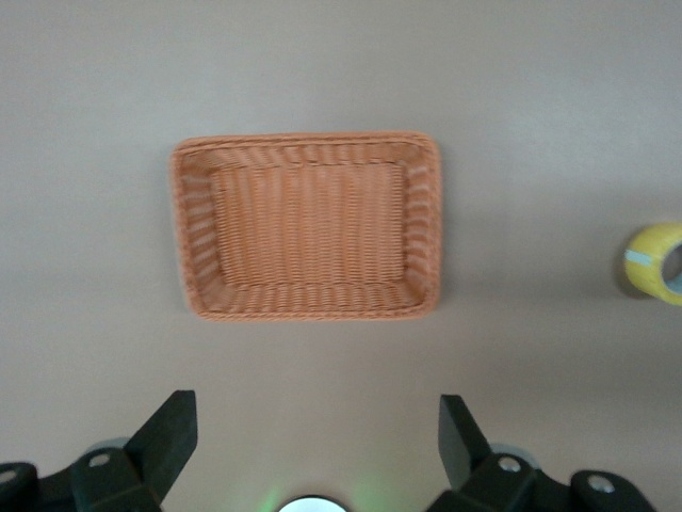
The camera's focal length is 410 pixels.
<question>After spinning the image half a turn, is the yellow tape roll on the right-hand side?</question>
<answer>no</answer>
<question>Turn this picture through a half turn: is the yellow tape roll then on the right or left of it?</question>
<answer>left</answer>
